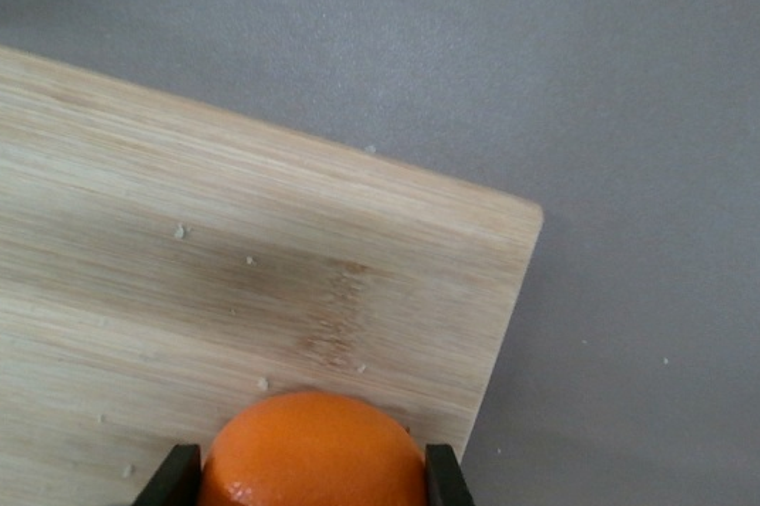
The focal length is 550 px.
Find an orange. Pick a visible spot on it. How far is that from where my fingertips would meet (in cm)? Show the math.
Where the fingertips would meet: pixel (311, 468), depth ≈ 16.4 cm
Orange: pixel (311, 503), depth ≈ 13.2 cm
Forward = object depth − fingertip depth = 13.2 − 16.4 = -3.2 cm
Right of the fingertips ≈ 0.2 cm
Down from the fingertips ≈ -0.4 cm
Total distance = √(forward² + right² + down²) = √((-3.2)² + 0.2² + (-0.4)²) = 3.2 cm
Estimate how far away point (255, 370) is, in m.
0.182
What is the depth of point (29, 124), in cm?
16.5
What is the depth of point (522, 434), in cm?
20.3
